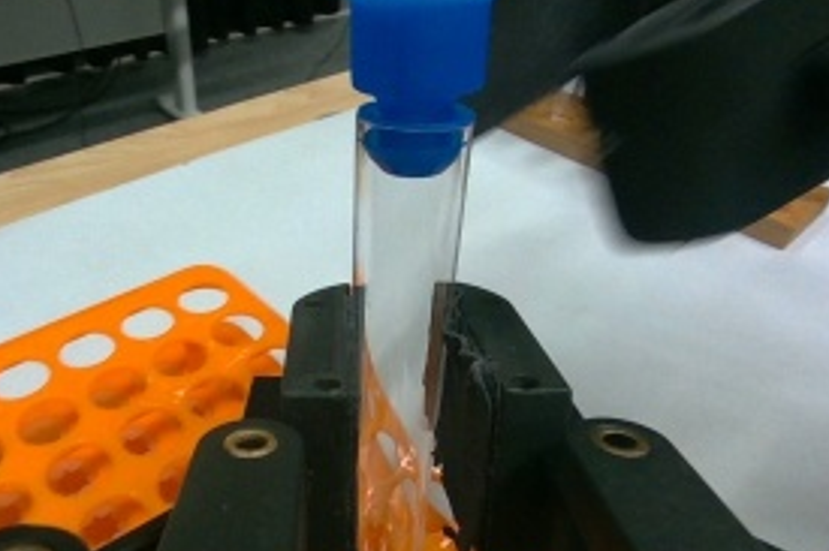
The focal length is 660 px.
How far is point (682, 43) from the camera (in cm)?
6.1
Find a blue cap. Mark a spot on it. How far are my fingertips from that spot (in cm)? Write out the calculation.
Where the fingertips would meet: at (390, 363), depth ≈ 11.4 cm
Blue cap: at (420, 22), depth ≈ 6.0 cm
Forward = object depth - fingertip depth = 6.0 - 11.4 = -5.4 cm
Right of the fingertips ≈ -0.2 cm
Down from the fingertips ≈ -3.5 cm
Total distance = √(forward² + right² + down²) = √((-5.4)² + (-0.2)² + (-3.5)²) = 6.4 cm
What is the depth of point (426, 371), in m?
0.081
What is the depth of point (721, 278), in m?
0.346
